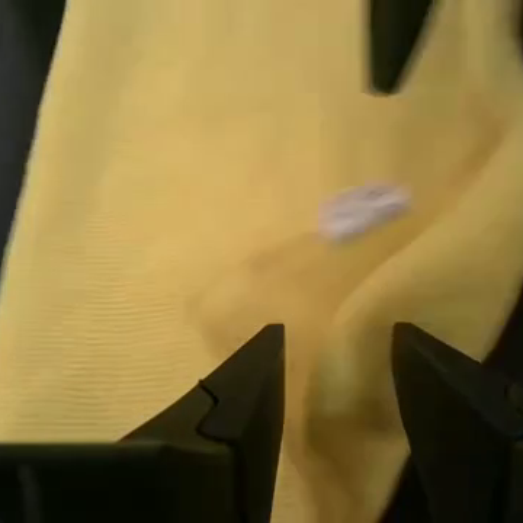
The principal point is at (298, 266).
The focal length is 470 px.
how far away is the white care label from the gripper's fingertips in x, y and z? use mm and camera axes x right, y down, z forward, measuring from the fingertips.
Answer:
(10, -36, 25)
